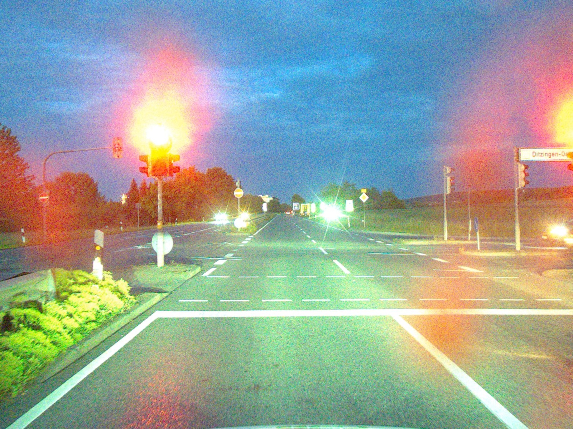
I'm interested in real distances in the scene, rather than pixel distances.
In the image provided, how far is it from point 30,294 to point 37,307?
36 cm

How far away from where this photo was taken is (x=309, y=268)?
623 inches

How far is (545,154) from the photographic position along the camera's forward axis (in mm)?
21739

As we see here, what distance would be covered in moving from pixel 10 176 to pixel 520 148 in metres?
34.0

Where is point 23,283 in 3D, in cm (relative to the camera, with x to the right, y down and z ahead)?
(-290, 72, 640)

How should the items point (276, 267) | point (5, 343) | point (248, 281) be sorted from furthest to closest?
point (276, 267) > point (248, 281) > point (5, 343)

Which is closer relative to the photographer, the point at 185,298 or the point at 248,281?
the point at 185,298

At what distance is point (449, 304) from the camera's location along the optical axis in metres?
9.45

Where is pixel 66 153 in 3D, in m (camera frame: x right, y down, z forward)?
(-14.79, -3.92, 39.03)

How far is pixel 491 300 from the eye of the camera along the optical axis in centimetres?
1007

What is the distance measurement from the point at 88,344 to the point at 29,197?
133ft

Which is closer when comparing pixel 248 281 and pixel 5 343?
pixel 5 343

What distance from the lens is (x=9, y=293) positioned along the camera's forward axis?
6.21 m

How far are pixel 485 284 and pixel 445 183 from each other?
18.1 metres

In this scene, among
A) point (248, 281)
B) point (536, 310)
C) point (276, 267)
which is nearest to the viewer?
point (536, 310)

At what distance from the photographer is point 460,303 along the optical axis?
9.72 meters

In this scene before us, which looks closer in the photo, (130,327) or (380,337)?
(380,337)

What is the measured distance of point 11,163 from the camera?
41.2 meters

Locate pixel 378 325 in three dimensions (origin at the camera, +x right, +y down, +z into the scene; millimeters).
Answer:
(1222, 1414, 7731)

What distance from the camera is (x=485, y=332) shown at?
24.1ft

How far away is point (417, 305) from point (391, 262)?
869cm

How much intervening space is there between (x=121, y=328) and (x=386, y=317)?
12.1 feet

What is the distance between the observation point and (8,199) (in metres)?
41.5
